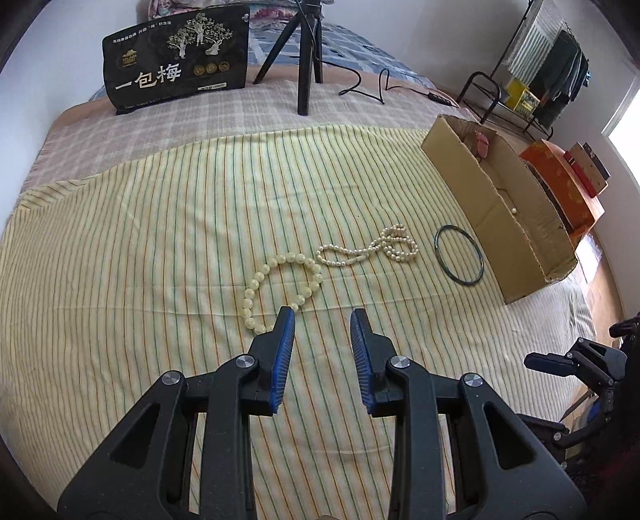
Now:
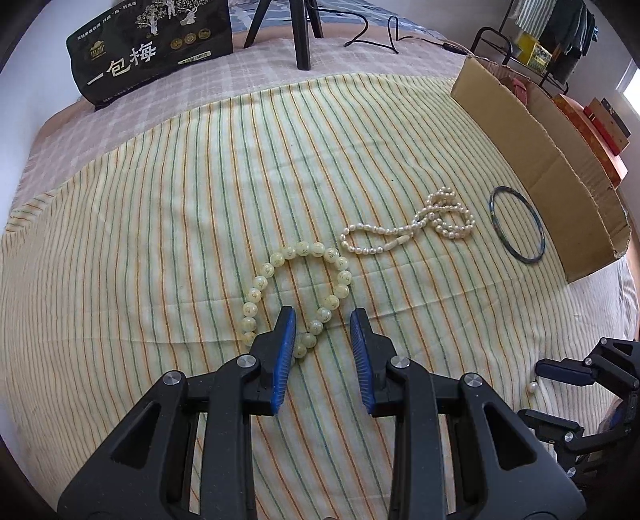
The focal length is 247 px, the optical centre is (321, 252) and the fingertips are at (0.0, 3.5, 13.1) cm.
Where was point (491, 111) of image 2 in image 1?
[451, 163]
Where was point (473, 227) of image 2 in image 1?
[416, 253]
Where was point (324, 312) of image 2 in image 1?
[300, 297]
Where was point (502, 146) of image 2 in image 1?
[456, 192]
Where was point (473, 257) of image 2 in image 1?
[414, 275]
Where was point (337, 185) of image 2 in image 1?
[317, 216]
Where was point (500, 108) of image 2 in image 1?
[457, 161]
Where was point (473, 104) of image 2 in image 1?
[437, 156]
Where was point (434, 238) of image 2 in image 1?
[384, 259]
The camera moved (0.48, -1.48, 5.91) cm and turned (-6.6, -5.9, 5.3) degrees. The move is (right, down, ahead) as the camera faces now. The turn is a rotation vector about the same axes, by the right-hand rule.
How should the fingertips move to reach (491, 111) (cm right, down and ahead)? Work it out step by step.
Same point in image 1: (451, 163)
Lens distortion: too large to triangulate
Estimated depth: about 17.4 cm
Right of the camera: about 17.3 cm
Down from the camera: about -14.3 cm
From the fingertips = (right, down, depth) - fingertips = (17.3, -14.3, 17.4) - (0.0, 3.5, 13.1) = (17.3, -17.8, 4.3) cm
Between the fingers? no
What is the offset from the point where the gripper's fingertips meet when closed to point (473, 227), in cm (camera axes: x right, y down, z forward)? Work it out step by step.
Same point in image 1: (416, 253)
Lens distortion: too large to triangulate
Estimated depth: about 14.3 cm
Right of the camera: about 10.2 cm
Down from the camera: about -1.7 cm
From the fingertips = (right, down, depth) - fingertips = (10.2, -1.7, 14.3) - (0.0, 3.5, 13.1) = (10.2, -5.2, 1.2) cm
Between the fingers? no
